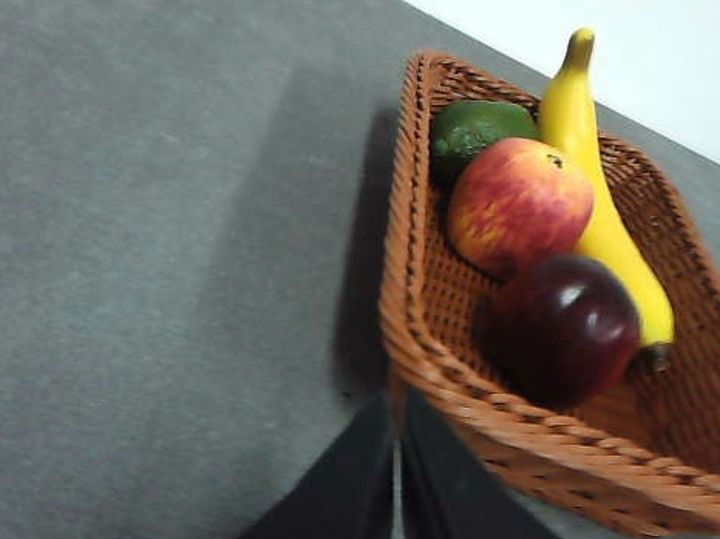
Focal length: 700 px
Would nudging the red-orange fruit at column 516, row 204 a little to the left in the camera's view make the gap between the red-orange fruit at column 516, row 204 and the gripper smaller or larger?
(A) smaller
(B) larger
A
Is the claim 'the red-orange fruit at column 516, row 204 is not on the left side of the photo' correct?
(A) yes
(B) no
A
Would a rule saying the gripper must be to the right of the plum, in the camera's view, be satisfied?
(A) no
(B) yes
A
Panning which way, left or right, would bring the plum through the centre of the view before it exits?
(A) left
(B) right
B
